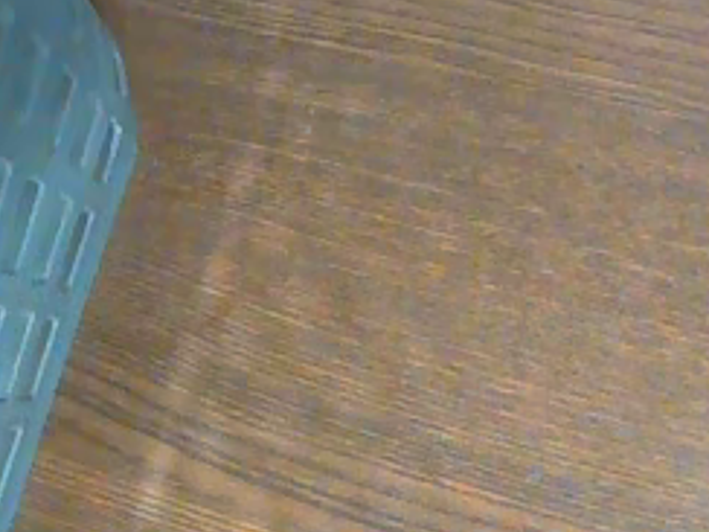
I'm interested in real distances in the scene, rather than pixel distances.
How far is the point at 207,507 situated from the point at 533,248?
14.6 centimetres

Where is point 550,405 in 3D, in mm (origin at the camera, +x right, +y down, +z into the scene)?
(65, 47, 324)

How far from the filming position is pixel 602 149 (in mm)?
336

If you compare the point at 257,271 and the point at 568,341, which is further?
the point at 257,271

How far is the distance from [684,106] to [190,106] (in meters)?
0.182

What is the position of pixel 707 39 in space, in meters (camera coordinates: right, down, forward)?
(0.125, -0.081, 0.337)

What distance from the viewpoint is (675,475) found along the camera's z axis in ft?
1.031

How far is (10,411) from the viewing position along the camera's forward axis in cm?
30.3

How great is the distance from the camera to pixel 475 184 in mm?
341

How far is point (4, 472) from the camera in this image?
31.6 centimetres

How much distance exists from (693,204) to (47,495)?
0.252 metres

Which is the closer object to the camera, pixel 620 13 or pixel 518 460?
pixel 518 460

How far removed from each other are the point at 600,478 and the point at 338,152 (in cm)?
14.5

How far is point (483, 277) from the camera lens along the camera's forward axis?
1.099ft

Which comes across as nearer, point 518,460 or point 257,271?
point 518,460

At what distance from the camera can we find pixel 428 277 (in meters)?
0.338

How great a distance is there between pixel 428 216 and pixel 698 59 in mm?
110

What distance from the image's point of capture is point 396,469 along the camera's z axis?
12.92 inches

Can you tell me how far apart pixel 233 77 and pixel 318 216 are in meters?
0.066

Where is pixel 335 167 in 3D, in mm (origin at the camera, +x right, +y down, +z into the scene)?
(-7, -37, 351)

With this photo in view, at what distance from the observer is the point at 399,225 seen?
0.343 meters
